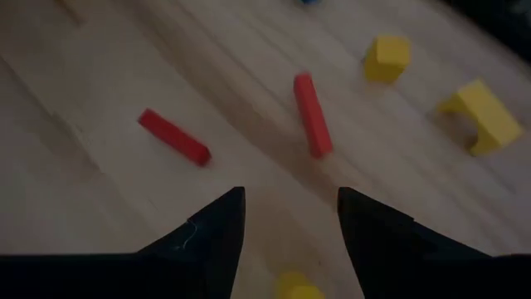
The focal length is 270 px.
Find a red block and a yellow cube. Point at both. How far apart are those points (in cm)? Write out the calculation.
Red block: pixel (318, 135), depth ≈ 22.2 cm
Yellow cube: pixel (387, 58), depth ≈ 23.9 cm
Offset in the image plane ≈ 9.6 cm
Depth offset = 23.9 - 22.2 = 1.7 cm
Total distance = √(offset in the image plane² + depth offset²) = √(9.6² + 1.7²) = 9.7 cm
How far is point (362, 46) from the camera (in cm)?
27.6
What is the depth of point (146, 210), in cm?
22.3
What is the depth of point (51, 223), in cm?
21.7
